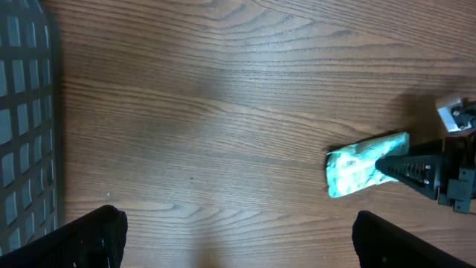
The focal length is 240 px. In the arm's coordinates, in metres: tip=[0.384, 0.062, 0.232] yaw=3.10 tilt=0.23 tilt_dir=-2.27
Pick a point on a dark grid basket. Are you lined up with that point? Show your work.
Dark grid basket: pixel (32, 203)
Going straight down, the gripper lands at: (212, 111)
Offset right in the picture ≈ -0.181 m
Offset up in the picture ≈ -0.072 m
Picture right, in the arm's axes = (cos(yaw), sin(yaw)) = (cos(3.10), sin(3.10)) = (-0.999, 0.042)
Picture up, in the arm's axes = (-sin(yaw), cos(yaw)) = (-0.042, -0.999)
Move = offset right × picture right + offset up × picture up = -0.181 × (-0.999, 0.042) + (-0.072) × (-0.042, -0.999) = (0.184, 0.064) m
New position = tip + move = (0.384, 0.062) + (0.184, 0.064) = (0.568, 0.126) m
Length of the move = √(0.184² + 0.064²) = 0.195 m
Lined up (within 0.02 m)? 0.195 ≥ 0.02, so no
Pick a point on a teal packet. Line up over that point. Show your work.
Teal packet: pixel (352, 173)
Going straight down, the gripper lands at: (212, 111)
Offset right in the picture ≈ 0.209 m
Offset up in the picture ≈ -0.095 m
Picture right, in the arm's axes = (cos(yaw), sin(yaw)) = (cos(3.10), sin(3.10)) = (-0.999, 0.042)
Picture up, in the arm's axes = (-sin(yaw), cos(yaw)) = (-0.042, -0.999)
Move = offset right × picture right + offset up × picture up = 0.209 × (-0.999, 0.042) + (-0.095) × (-0.042, -0.999) = (-0.205, 0.104) m
New position = tip + move = (0.384, 0.062) + (-0.205, 0.104) = (0.179, 0.166) m
Length of the move = √((-0.205)² + 0.104²) = 0.230 m
Lined up before the move (within 0.02 m)? 0.230 ≥ 0.02, so no
